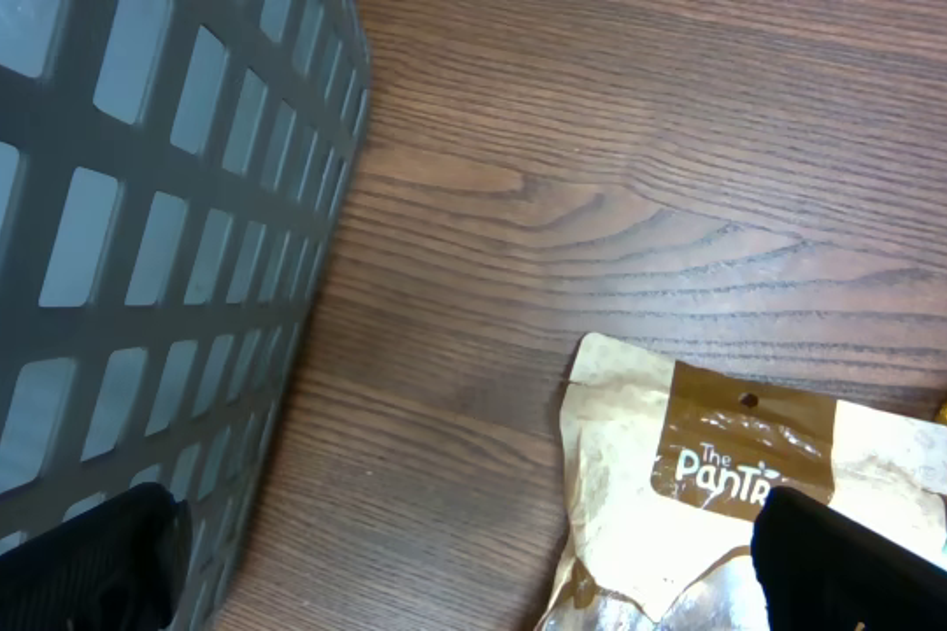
### How far past the fingertips, in the pointing direction, is the tan snack bag at pixel (732, 474)?
A) 2.2 in
B) 8.6 in
C) 1.1 in
D) 4.3 in
D

### Looking down from my wrist, is the tan snack bag at pixel (732, 474) off to my left?
A) No
B) Yes
A

